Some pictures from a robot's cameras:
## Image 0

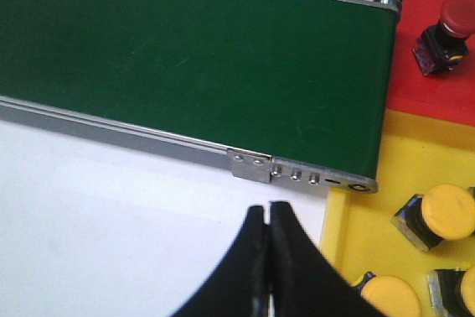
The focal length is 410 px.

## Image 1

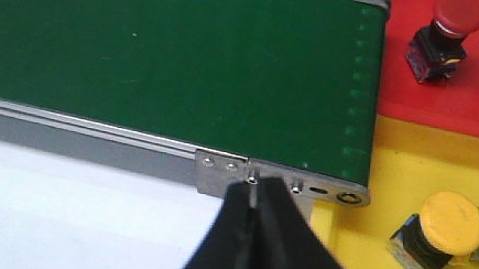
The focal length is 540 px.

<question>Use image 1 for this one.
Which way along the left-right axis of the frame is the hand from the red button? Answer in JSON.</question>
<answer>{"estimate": "left"}</answer>
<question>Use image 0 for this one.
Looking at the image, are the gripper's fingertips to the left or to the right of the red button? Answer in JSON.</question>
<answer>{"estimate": "left"}</answer>
